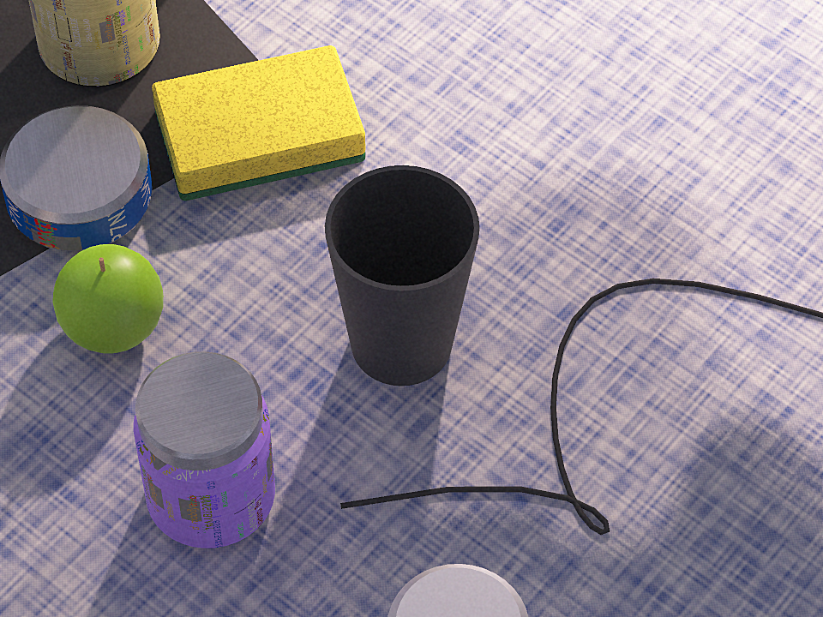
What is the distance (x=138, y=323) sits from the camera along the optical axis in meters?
1.254

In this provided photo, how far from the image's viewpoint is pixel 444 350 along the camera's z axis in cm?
126.2

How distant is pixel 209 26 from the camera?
141.9cm

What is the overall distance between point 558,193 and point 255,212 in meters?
0.177

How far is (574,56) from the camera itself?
1409mm

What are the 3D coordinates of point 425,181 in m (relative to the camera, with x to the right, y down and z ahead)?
(0.007, -0.067, 1.224)

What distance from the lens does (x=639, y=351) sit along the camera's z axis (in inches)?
50.77

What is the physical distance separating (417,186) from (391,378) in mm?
112

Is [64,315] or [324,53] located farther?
[324,53]

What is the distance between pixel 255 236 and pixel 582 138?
20.5cm

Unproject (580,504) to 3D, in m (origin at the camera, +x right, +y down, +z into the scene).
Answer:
(0.090, 0.104, 1.232)

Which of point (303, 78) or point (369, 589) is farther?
point (303, 78)

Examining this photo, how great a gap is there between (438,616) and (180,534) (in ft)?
0.644

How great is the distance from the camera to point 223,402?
1157 millimetres

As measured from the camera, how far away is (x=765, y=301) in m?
1.307

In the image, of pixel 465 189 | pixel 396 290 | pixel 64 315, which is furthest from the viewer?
pixel 465 189

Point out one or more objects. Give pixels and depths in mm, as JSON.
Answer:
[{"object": "cup", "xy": [401, 248], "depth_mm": 1268}, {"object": "jar", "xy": [204, 449], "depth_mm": 1142}]

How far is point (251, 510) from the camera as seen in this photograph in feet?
3.932
